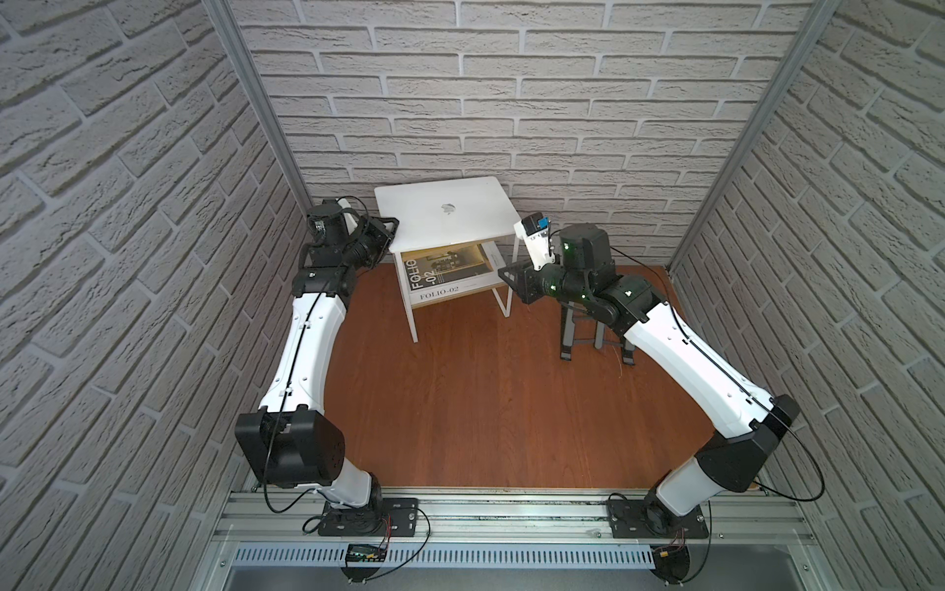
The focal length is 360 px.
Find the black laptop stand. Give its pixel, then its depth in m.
(569, 315), 1.021 m
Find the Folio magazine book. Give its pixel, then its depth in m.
(456, 272), 0.939 m
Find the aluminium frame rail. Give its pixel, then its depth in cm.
(401, 516), 75.1 cm
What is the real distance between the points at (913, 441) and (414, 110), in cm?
113.3
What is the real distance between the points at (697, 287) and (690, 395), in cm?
79.8
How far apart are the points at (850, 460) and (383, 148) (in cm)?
120.9
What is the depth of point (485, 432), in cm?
87.4
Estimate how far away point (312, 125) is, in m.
0.900
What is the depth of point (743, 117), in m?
0.880
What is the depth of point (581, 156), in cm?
96.6
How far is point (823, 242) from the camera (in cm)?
70.7
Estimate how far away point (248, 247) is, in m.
0.814
